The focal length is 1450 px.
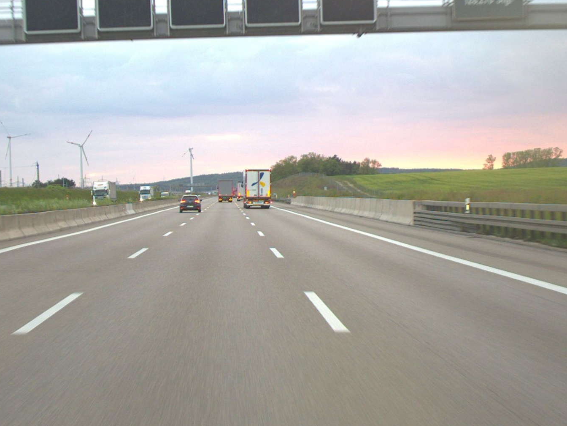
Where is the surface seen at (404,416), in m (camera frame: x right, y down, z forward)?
(0.88, 1.47, 10.60)

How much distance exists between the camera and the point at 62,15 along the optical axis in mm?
35943

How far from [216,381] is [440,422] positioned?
2.84 metres

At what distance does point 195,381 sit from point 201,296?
36.0ft

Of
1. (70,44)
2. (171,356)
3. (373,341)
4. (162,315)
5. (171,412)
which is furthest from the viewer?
(70,44)

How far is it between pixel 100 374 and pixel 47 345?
269cm

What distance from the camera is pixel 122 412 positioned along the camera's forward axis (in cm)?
1073

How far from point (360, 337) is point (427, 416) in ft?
19.8

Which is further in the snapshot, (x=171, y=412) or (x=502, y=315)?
(x=502, y=315)

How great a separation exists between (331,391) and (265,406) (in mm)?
890

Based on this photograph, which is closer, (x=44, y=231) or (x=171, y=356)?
(x=171, y=356)

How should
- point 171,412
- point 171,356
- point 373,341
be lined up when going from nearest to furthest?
point 171,412, point 171,356, point 373,341

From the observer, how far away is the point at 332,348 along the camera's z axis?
15.3 m

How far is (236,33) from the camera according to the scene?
1423 inches

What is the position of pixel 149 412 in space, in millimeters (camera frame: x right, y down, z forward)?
(-1005, 1486, 10853)

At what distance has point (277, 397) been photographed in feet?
38.0

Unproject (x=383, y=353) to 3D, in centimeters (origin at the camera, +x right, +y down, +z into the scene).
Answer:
(103, 144, 1498)

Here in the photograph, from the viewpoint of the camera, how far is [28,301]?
22.4 metres

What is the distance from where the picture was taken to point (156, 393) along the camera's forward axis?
11.8m

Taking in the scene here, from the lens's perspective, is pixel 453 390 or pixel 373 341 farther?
pixel 373 341

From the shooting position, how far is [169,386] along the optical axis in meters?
12.3

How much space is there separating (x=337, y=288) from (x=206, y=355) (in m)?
10.7

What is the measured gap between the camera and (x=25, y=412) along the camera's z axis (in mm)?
10779
